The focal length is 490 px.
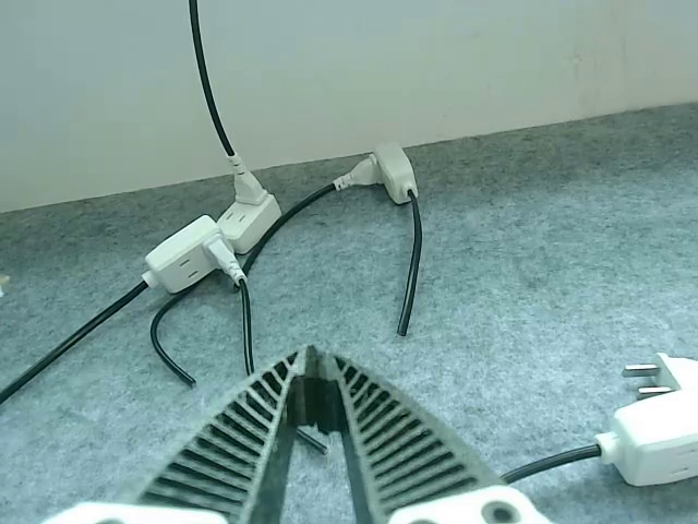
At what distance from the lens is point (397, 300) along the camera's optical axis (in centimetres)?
29.0

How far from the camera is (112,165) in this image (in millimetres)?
439

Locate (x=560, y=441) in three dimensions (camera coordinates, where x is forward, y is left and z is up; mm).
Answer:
(209, -84, -76)

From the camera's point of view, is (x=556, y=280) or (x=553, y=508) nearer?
(x=553, y=508)

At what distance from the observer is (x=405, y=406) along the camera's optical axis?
0.102m

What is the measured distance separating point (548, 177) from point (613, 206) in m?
0.056

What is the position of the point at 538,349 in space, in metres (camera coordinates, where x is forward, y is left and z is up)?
(0.247, -0.088, -0.044)

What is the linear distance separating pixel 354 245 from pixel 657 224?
0.631 feet

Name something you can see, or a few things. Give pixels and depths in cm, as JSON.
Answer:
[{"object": "white pronged plug", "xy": [654, 430], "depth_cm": 17.9}]

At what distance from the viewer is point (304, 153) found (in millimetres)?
443

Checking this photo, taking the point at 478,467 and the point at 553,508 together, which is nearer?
the point at 478,467

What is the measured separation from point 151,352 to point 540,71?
36.5 centimetres

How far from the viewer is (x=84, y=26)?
0.369m

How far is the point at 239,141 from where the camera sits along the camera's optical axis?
432 millimetres

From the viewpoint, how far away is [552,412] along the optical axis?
0.220 m

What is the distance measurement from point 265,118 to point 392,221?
0.155 meters

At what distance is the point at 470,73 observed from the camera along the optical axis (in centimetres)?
40.8

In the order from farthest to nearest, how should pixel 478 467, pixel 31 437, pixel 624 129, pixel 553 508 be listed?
pixel 624 129, pixel 31 437, pixel 553 508, pixel 478 467
